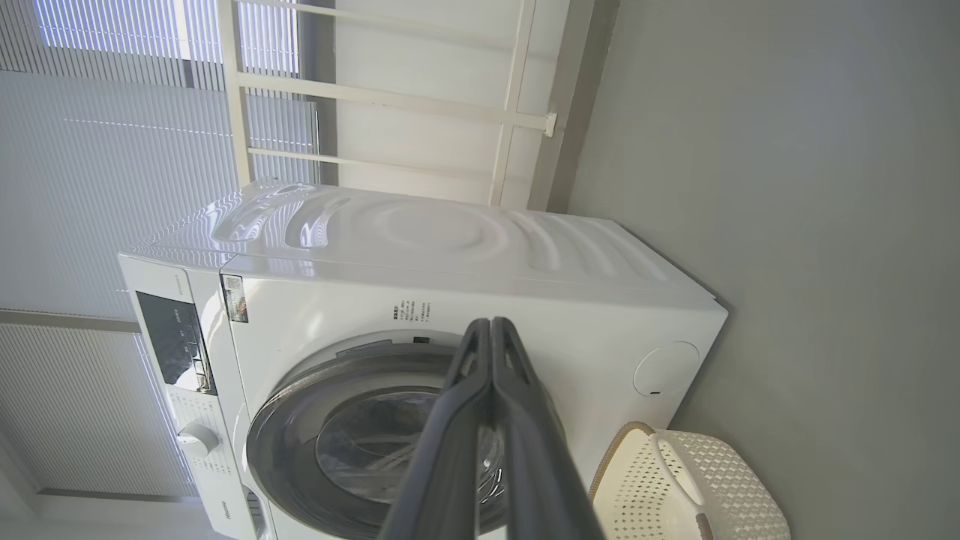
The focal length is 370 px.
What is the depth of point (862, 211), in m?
0.37
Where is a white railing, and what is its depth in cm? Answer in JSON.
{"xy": [508, 117], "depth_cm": 112.6}
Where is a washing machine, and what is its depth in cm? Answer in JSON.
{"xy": [311, 291], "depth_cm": 42.2}
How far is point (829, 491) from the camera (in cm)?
37.7
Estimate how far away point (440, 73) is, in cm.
107.7
